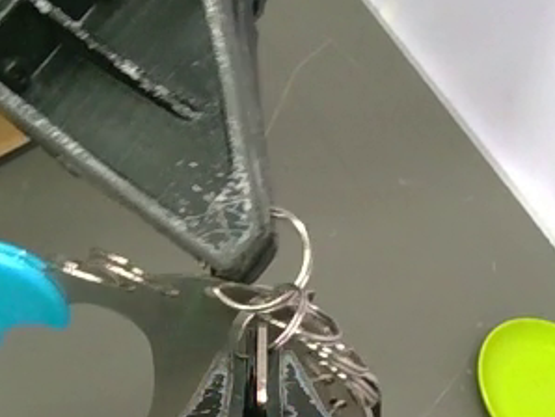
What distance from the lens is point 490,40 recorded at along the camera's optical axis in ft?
2.705

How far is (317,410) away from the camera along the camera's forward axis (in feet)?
0.363

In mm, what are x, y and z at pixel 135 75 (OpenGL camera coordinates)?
(-32, 29, -164)

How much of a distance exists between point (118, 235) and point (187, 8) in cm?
43.5

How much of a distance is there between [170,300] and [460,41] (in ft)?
2.526

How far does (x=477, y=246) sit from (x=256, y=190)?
60.4 centimetres

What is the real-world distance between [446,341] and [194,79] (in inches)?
20.11

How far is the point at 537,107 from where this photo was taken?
0.785 meters

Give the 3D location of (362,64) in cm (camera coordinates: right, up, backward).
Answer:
(9.8, 16.5, -85.9)

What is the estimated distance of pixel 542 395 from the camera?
23.99 inches

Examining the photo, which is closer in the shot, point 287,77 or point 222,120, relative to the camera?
point 222,120

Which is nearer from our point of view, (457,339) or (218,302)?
(218,302)

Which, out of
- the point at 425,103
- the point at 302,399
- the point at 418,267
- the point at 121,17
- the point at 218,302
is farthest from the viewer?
the point at 425,103

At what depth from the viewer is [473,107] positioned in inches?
33.76

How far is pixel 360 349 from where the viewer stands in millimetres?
591

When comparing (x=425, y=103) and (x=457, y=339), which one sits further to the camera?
(x=425, y=103)

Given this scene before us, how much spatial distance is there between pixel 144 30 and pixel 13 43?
0.099ft

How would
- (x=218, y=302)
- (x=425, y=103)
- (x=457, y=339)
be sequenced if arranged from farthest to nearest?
(x=425, y=103)
(x=457, y=339)
(x=218, y=302)

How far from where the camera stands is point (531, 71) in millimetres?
786

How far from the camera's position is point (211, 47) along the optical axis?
0.544 ft

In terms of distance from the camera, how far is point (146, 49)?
172 millimetres

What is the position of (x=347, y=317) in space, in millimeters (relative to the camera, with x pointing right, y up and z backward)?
(59, -92, -609)

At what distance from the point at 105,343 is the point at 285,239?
7.56 inches
